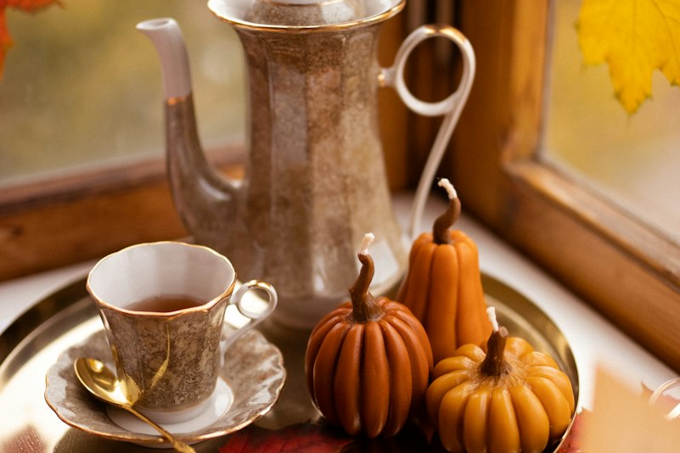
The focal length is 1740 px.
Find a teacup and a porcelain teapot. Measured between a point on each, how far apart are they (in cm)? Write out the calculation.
Teacup: pixel (172, 322), depth ≈ 81.3 cm
Porcelain teapot: pixel (302, 130), depth ≈ 88.5 cm
Gap in the image plane ≈ 11.3 cm
Depth gap = 88.5 - 81.3 = 7.2 cm
Straight-line distance = √(gap in the image plane² + depth gap²) = √(11.3² + 7.2²) = 13.4 cm
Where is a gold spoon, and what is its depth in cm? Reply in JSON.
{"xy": [118, 399], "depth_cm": 84.6}
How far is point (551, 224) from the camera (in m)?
1.001
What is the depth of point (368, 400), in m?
0.830
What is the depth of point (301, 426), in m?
0.855
